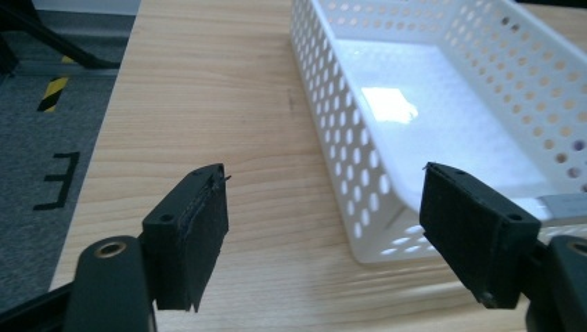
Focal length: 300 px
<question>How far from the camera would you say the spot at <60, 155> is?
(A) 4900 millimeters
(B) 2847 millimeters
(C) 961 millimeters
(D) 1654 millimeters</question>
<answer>(C)</answer>
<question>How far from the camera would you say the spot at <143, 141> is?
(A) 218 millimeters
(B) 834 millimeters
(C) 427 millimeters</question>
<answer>(A)</answer>
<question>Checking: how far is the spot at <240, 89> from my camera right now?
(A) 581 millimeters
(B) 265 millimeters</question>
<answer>(B)</answer>
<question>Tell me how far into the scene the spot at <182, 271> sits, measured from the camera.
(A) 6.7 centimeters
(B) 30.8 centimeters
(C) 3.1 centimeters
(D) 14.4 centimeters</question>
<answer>(A)</answer>
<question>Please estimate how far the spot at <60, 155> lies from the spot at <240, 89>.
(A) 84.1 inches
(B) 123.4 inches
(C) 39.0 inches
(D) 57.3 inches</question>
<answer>(C)</answer>
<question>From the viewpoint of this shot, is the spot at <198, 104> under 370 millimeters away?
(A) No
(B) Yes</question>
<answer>(B)</answer>
